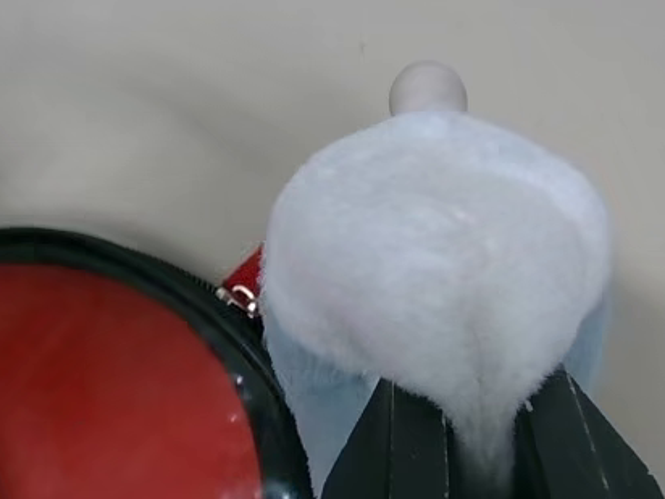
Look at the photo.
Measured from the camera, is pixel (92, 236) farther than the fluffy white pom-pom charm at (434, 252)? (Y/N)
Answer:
Y
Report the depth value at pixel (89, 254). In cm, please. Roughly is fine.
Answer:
18 cm
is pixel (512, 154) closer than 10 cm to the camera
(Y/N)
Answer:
Y
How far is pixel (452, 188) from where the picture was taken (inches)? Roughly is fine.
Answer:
3 in
